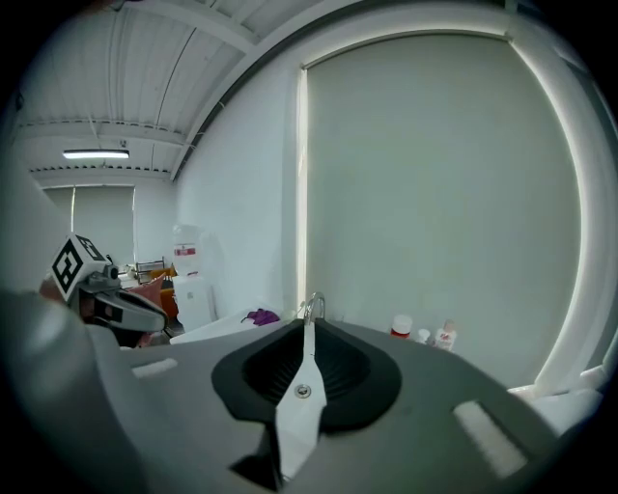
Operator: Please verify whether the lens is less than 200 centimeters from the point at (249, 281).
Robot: yes
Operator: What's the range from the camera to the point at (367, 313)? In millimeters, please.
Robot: 650 millimeters
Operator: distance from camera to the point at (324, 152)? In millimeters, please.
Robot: 716 millimeters
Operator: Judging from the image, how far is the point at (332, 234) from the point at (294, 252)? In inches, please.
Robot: 9.1 inches
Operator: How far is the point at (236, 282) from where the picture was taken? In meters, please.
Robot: 1.025 meters
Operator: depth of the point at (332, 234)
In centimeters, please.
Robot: 73.1 centimeters
